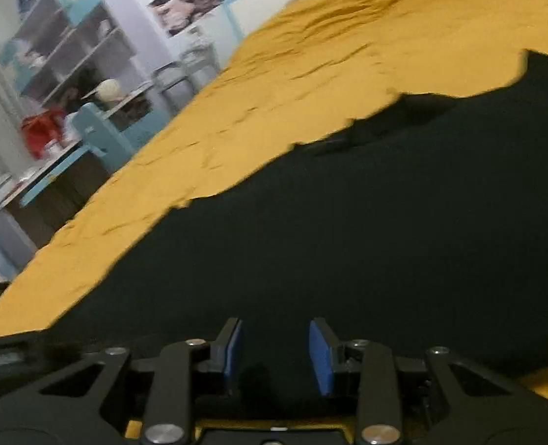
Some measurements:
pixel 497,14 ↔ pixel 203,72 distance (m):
1.53
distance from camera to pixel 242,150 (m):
0.60
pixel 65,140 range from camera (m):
2.12
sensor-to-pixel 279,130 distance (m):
0.59
